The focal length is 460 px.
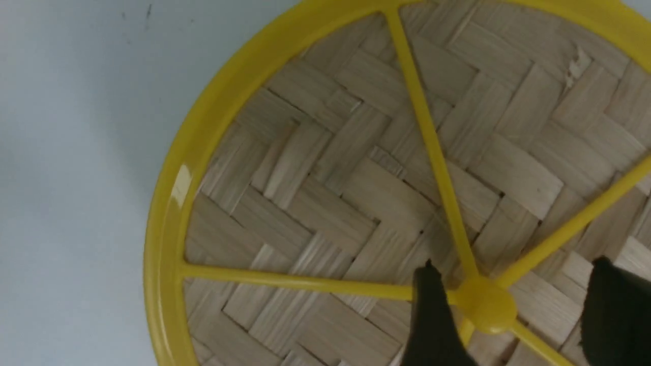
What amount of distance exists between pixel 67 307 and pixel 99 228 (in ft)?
0.154

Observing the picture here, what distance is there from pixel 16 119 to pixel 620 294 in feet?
0.962

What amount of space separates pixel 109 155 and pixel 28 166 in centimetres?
4.5

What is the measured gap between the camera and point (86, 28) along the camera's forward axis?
0.851 ft

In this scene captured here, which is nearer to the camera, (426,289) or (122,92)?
(426,289)

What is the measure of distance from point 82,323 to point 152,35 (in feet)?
0.539

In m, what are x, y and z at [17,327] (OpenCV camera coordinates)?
(-0.175, 0.075, 0.255)

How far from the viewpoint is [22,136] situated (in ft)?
0.845

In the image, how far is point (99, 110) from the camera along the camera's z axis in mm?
259

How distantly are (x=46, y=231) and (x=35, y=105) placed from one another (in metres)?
0.071

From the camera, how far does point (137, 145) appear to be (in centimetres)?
25.8

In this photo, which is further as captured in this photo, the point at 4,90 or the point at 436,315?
the point at 4,90

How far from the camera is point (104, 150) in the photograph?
258 millimetres

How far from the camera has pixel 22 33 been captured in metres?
0.258

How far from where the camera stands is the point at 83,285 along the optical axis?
10.06 inches

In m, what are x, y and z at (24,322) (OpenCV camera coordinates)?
(-0.172, 0.072, 0.255)

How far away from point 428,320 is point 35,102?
0.261m

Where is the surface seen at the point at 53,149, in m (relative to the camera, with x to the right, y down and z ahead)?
(-0.157, -0.023, 0.258)

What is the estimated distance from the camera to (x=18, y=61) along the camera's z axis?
25.8 centimetres

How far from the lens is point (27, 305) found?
255mm

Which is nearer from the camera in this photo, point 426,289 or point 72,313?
point 426,289
